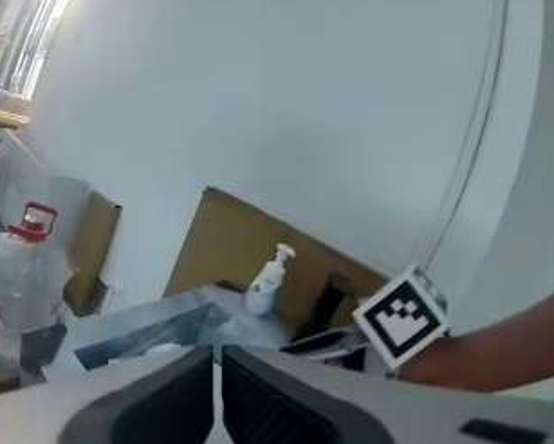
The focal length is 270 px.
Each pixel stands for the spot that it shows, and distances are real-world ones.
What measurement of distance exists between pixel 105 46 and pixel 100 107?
0.37 meters

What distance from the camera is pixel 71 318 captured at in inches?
35.26

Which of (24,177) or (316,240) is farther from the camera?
(24,177)

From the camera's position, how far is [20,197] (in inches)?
38.31

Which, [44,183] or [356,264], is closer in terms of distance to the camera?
[356,264]

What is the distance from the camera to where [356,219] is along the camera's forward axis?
0.67 meters

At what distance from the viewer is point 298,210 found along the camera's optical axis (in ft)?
2.35

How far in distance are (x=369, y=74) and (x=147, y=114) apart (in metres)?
0.78

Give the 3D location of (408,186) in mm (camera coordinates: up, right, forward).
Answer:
(78, 306, 626)

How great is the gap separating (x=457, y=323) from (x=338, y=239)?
337 mm

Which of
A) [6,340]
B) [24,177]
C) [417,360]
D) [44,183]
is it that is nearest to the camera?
[417,360]

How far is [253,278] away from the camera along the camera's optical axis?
0.73 metres

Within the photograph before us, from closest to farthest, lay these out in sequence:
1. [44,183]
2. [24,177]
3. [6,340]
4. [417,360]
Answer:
[417,360]
[6,340]
[44,183]
[24,177]

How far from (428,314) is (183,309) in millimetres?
429

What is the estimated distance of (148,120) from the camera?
91.3 centimetres

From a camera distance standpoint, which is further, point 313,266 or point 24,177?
point 24,177

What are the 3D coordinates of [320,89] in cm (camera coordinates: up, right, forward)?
(34.9, 12.5, 69.4)

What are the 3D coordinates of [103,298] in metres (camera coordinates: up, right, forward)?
(-0.336, -0.707, 0.972)

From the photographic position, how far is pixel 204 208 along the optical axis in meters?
0.80

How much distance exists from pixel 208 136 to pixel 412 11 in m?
0.69

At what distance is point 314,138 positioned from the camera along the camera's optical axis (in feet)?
2.30

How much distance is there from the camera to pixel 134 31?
0.97 m

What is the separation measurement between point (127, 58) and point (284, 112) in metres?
0.84
